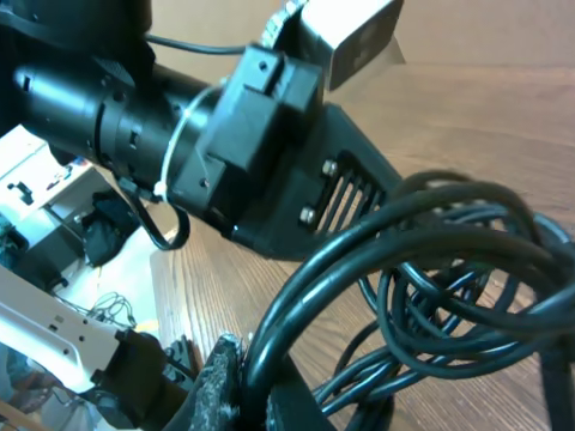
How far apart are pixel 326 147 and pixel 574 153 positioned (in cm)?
49.7

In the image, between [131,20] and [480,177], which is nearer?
[131,20]

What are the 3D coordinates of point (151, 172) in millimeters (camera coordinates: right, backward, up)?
(-56, -158, 18)

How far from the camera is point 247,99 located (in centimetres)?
12.6

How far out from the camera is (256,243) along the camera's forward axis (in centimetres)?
14.5

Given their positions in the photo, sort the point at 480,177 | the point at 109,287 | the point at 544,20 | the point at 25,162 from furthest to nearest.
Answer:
the point at 25,162, the point at 109,287, the point at 544,20, the point at 480,177

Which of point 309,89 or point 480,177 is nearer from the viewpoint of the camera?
point 309,89

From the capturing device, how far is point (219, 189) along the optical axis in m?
0.12

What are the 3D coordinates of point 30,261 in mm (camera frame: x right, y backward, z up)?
(-2304, -3325, -415)

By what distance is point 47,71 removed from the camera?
15.7 centimetres

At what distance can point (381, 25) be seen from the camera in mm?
173

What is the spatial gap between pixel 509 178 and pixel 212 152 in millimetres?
516

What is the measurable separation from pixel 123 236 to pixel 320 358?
3.34 meters

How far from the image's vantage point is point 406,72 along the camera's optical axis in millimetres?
953

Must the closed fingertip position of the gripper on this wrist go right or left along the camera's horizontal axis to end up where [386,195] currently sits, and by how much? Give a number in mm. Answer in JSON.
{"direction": "right", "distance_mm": 46}

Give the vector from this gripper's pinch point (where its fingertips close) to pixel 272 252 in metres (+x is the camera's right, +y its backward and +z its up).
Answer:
(0.001, -0.050, 0.021)

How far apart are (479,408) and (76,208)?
12.303 ft

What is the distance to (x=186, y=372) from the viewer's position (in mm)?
535

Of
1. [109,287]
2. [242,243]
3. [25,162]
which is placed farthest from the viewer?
[25,162]

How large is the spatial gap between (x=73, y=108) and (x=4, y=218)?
13.219 ft

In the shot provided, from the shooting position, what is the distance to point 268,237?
0.472ft

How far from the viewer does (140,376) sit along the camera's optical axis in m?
0.41

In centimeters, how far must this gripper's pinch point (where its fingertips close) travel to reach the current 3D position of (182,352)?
54.0

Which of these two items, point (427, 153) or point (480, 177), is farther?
point (427, 153)

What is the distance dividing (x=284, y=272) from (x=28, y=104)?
50.0 cm

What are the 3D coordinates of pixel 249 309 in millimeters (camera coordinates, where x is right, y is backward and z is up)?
(-60, -609, -147)

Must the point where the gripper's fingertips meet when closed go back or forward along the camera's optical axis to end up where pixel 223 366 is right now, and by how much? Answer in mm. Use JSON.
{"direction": "back", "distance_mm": 20}
